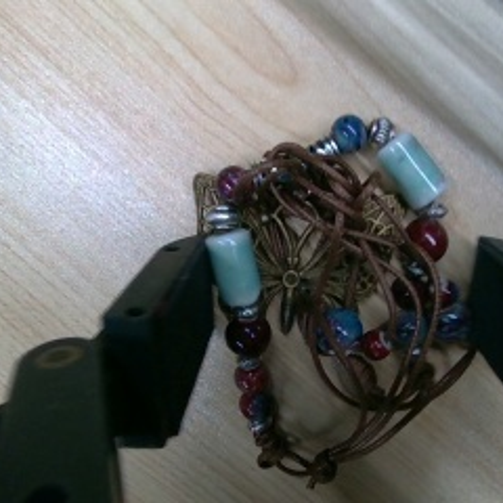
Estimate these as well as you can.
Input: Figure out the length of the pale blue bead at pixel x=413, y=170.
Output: 1.5 cm.
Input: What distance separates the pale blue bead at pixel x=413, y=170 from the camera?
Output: Close to 9.5 cm.
